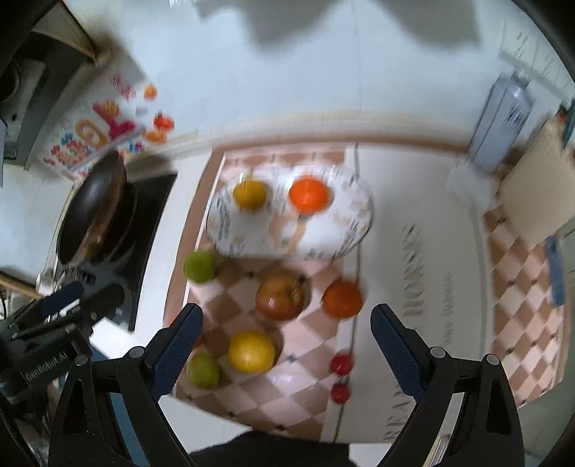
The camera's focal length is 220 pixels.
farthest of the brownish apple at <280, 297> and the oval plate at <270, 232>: the oval plate
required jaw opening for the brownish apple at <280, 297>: 0.066 m
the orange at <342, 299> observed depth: 0.260 m
